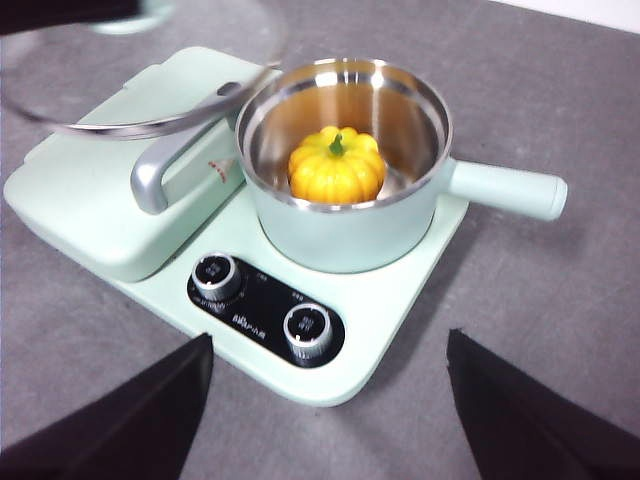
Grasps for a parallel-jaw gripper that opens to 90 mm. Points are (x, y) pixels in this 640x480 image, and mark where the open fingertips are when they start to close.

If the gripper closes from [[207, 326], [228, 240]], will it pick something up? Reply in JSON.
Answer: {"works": false, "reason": "blocked"}

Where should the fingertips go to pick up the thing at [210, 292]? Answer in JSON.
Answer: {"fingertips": [[212, 250], [224, 313]]}

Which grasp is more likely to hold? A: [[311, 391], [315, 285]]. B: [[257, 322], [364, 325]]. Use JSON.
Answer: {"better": "B", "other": "blocked"}

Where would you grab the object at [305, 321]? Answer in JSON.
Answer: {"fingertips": [[260, 328], [360, 340]]}

